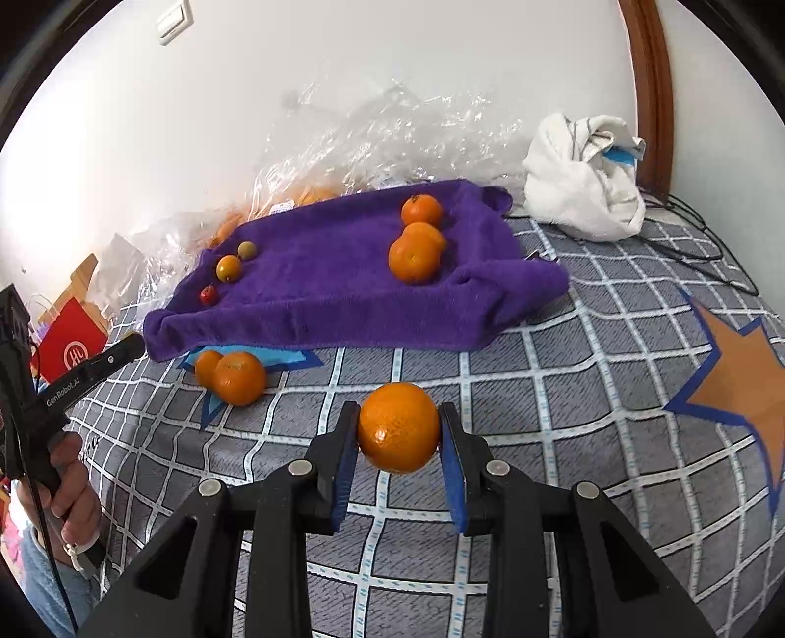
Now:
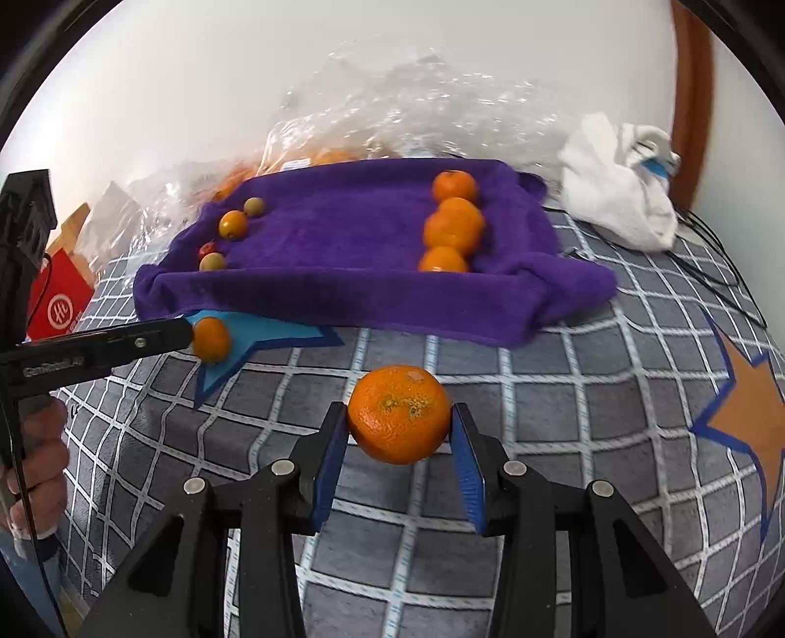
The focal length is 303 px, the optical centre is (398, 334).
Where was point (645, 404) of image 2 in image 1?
[607, 389]
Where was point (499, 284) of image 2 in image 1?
[448, 294]
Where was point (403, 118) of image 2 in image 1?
[374, 151]
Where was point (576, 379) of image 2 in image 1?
[534, 373]
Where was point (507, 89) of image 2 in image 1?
[465, 107]
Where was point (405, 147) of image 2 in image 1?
[377, 179]
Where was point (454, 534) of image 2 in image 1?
[417, 523]
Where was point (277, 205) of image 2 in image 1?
[267, 246]
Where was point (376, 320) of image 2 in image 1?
[350, 340]
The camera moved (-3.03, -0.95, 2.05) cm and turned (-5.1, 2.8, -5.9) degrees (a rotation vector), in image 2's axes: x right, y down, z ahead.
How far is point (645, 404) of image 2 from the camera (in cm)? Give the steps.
Same point in image 1: (607, 389)
Lens distortion: too large to triangulate
Depth by eye ~ 12.2 cm
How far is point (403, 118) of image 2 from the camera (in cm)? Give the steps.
Same point in image 1: (374, 151)
Lens distortion: too large to triangulate
Depth by eye ~ 33.7 cm
